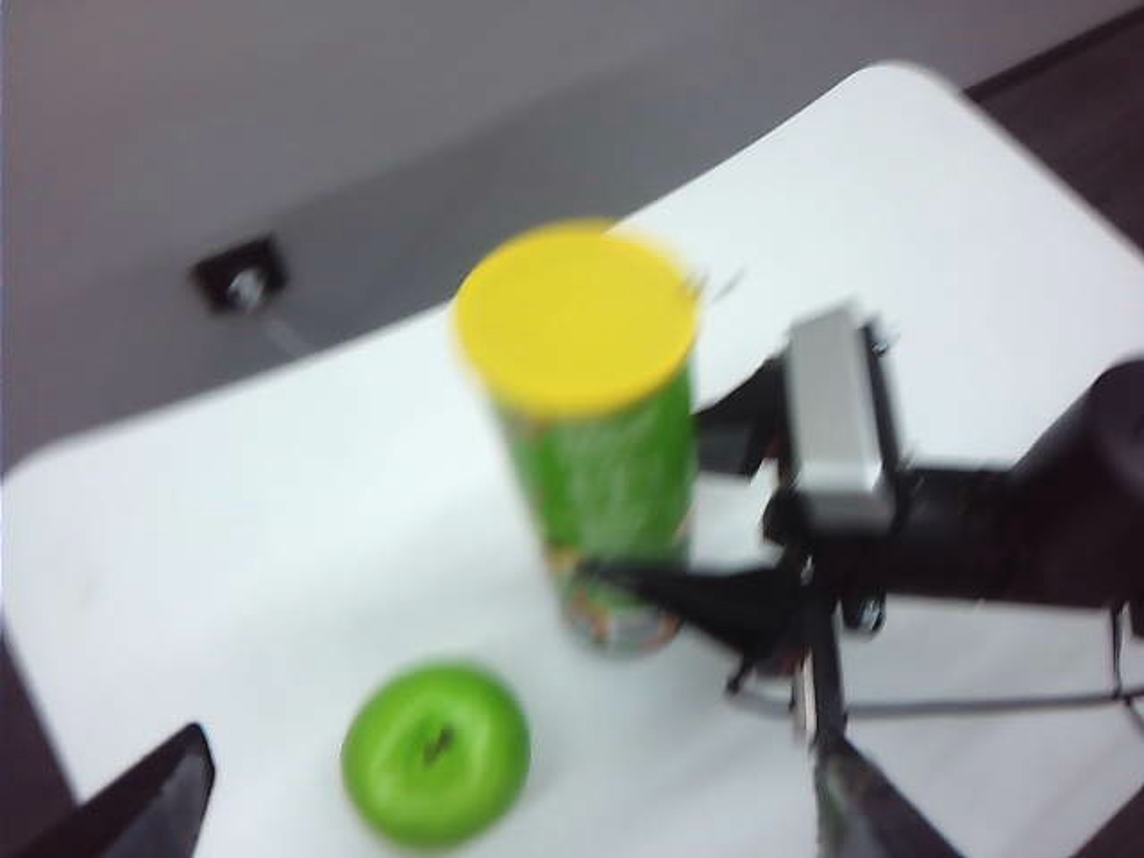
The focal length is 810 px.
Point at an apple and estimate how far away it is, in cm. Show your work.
Location: (435, 749)
Edge pixels: (383, 687), (491, 822)
Span in the image = sqrt((491 - 383)^2 + (822 - 687)^2) = 173 px
Actual span: about 7.1 cm
Distance = focal length * actual span / span in the image = 810 * 7.1 / 173 = 33.2 cm
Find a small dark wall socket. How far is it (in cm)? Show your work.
Location: (236, 277)
Edge pixels: (204, 294), (282, 263)
Span in the image = sqrt((282 - 204)^2 + (294 - 263)^2) = 84 px
Actual span: about 8.9 cm
Distance = focal length * actual span / span in the image = 810 * 8.9 / 84 = 85.8 cm
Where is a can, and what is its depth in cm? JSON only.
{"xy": [578, 313], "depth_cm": 22.5}
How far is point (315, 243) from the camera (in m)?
0.931
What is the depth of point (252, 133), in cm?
76.4
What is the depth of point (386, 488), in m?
0.453
